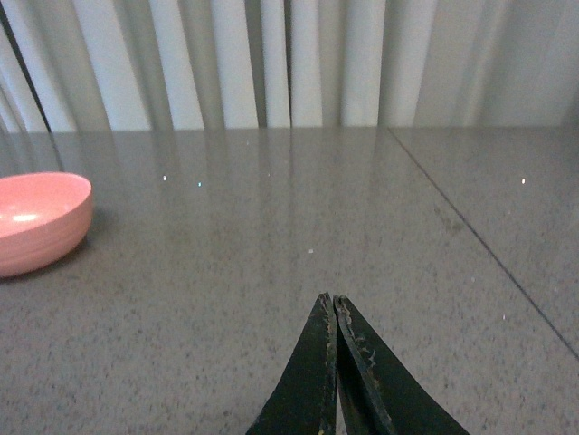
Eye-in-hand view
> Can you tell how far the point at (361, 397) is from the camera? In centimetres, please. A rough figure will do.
about 7 centimeters
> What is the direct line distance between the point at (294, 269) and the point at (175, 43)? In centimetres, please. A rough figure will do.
about 52 centimeters
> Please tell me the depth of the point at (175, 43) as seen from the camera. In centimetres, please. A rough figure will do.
about 64 centimeters
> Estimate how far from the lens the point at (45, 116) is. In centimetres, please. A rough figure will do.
about 72 centimeters
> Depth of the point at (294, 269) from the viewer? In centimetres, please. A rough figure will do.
about 32 centimeters
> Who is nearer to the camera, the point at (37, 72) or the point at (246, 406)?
the point at (246, 406)
